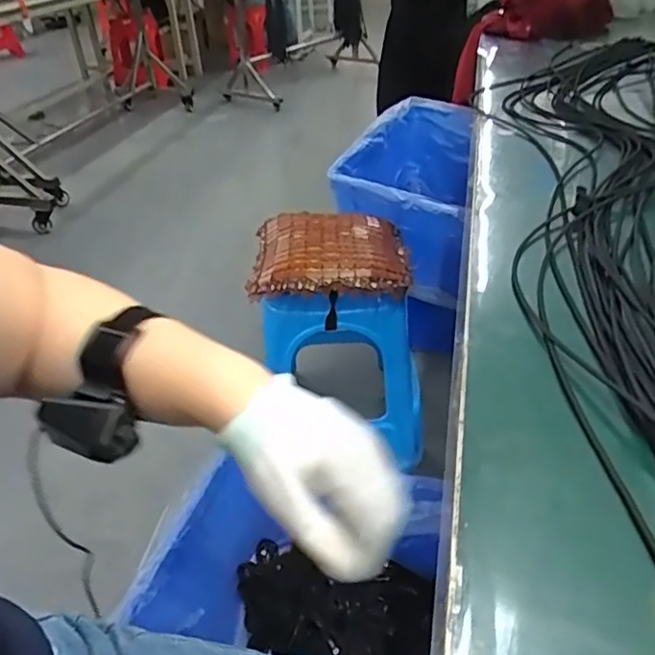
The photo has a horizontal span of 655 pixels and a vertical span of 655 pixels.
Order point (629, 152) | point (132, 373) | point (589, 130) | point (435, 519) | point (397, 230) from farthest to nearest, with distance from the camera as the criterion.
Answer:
point (397, 230), point (435, 519), point (589, 130), point (629, 152), point (132, 373)

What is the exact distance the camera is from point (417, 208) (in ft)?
3.92

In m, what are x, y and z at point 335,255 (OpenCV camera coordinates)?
(0.015, -0.129, 1.062)

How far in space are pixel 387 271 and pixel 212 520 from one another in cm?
52.3

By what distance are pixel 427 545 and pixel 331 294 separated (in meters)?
0.46

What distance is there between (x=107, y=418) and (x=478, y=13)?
4.944 feet

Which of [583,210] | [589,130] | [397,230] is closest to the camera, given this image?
[583,210]

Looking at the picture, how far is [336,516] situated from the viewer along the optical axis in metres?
0.31

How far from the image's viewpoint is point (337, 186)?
1273mm

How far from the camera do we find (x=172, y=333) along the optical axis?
38.5 cm

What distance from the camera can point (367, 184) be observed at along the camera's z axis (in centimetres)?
121.5

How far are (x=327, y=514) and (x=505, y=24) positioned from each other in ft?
4.32

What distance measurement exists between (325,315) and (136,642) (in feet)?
2.26

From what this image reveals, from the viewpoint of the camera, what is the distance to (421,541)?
3.330 ft

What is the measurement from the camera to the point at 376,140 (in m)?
1.31

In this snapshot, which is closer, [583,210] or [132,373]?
[132,373]

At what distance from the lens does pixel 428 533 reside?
1.00m

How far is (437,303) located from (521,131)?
54.1 centimetres

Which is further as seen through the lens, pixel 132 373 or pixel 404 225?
pixel 404 225

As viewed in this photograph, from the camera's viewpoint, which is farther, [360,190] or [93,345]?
[360,190]

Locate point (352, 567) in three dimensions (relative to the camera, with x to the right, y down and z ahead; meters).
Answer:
(0.013, 0.125, 0.307)

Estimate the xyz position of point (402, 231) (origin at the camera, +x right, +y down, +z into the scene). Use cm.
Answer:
(16.1, -20.4, 126.2)

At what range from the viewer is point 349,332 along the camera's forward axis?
1110 millimetres
